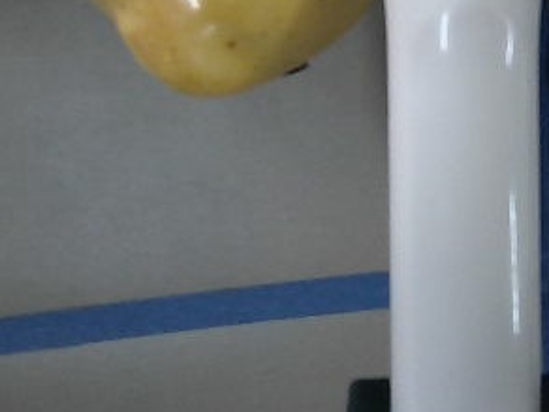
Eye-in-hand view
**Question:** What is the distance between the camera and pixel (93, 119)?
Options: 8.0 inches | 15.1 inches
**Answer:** 8.0 inches

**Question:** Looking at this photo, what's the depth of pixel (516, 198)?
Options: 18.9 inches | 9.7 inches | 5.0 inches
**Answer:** 5.0 inches

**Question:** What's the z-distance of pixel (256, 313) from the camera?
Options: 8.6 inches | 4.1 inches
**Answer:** 8.6 inches

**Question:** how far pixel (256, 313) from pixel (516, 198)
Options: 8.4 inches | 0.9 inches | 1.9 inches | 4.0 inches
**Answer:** 4.0 inches

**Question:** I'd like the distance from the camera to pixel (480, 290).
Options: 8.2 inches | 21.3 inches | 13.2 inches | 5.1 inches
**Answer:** 5.1 inches

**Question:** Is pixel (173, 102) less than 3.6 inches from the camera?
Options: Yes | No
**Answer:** No

